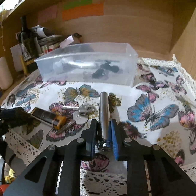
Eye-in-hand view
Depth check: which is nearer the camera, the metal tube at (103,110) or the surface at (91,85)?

metal tube at (103,110)

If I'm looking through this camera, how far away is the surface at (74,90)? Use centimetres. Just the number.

20.2

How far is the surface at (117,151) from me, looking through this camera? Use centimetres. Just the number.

6.7

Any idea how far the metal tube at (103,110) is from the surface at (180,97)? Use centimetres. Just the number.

17.8

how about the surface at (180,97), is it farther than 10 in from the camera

nope

